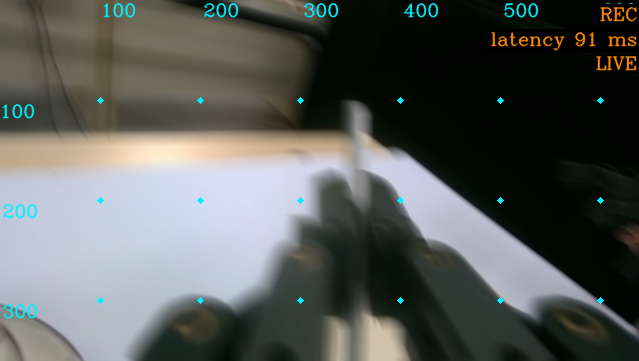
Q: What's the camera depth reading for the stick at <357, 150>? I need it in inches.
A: 3.9 inches.
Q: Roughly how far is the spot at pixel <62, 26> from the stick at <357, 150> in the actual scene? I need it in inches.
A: 57.4 inches.
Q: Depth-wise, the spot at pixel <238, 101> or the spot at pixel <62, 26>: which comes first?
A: The spot at pixel <62, 26>.
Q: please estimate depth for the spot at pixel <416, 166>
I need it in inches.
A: 27.1 inches.
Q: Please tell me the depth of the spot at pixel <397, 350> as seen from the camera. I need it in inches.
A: 11.9 inches.
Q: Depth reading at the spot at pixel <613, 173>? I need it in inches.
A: 16.3 inches.
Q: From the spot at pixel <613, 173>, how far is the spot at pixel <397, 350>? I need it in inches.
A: 13.9 inches.
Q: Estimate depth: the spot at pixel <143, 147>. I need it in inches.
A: 17.9 inches.
